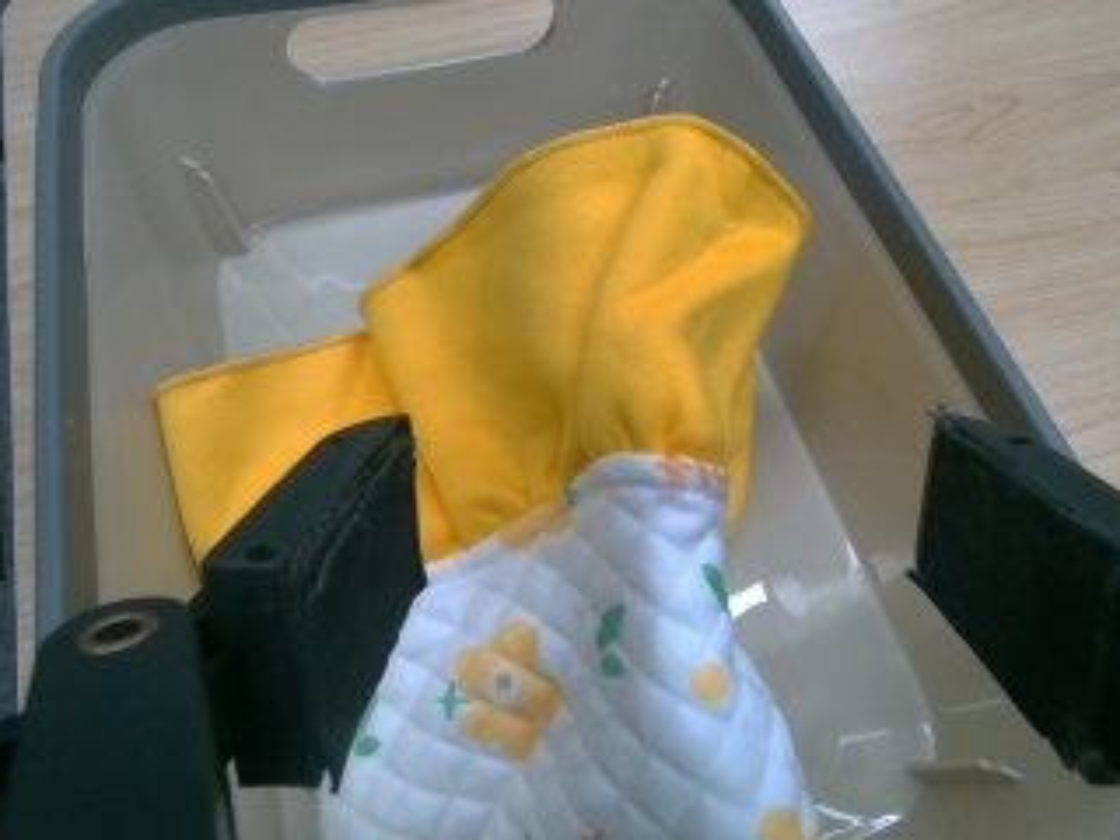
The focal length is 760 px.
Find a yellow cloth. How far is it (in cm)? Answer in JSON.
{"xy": [558, 344], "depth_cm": 16.0}
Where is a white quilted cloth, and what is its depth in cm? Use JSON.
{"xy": [572, 719], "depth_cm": 15.6}
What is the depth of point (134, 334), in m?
0.186
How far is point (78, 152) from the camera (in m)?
0.183
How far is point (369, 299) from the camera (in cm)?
20.0
